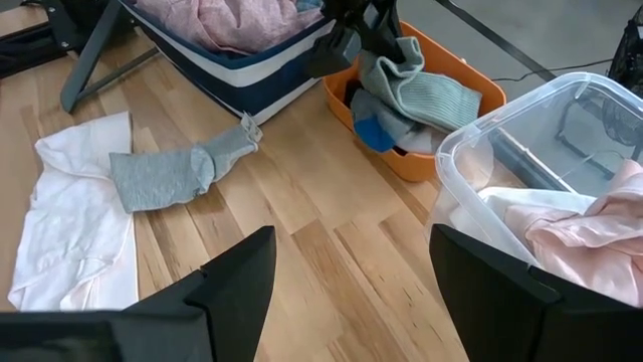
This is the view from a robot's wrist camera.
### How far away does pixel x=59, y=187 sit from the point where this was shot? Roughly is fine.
40 centimetres

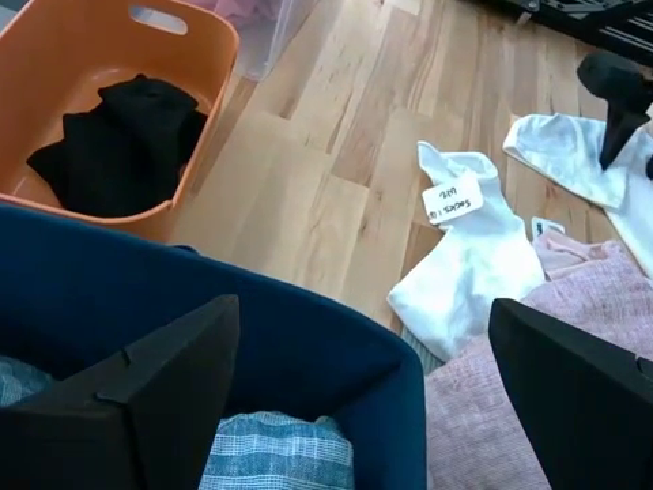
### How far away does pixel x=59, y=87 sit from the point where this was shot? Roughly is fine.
35 centimetres

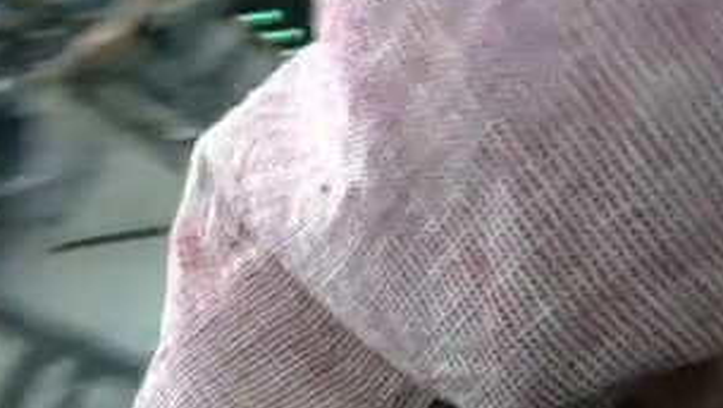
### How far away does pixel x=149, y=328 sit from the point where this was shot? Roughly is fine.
364 centimetres

